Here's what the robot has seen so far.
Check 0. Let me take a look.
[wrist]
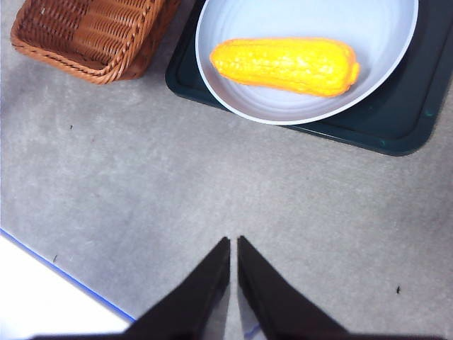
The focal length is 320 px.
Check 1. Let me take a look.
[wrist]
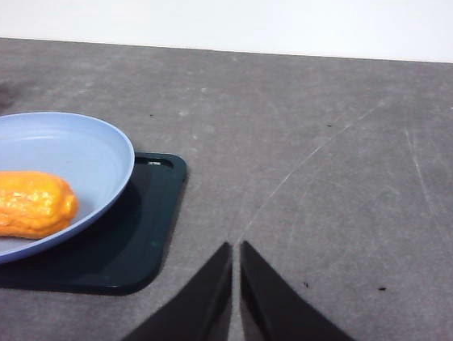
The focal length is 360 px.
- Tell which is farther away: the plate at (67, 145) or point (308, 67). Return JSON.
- {"result": "point (308, 67)"}
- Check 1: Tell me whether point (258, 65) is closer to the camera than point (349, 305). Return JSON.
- {"result": false}
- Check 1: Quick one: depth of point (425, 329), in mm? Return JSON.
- {"result_mm": 230}
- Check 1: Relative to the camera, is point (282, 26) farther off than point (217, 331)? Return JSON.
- {"result": true}
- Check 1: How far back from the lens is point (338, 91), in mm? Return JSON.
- {"result_mm": 541}
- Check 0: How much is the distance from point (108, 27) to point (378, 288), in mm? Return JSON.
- {"result_mm": 416}
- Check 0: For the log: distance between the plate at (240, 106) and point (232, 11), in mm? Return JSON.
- {"result_mm": 111}
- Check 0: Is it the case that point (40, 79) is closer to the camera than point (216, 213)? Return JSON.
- {"result": false}
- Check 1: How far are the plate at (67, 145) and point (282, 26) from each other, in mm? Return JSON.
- {"result_mm": 444}
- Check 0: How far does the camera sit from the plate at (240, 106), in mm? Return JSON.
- {"result_mm": 304}
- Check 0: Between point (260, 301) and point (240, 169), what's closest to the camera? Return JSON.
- {"result": "point (260, 301)"}
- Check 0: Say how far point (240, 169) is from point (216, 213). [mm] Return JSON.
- {"result_mm": 49}
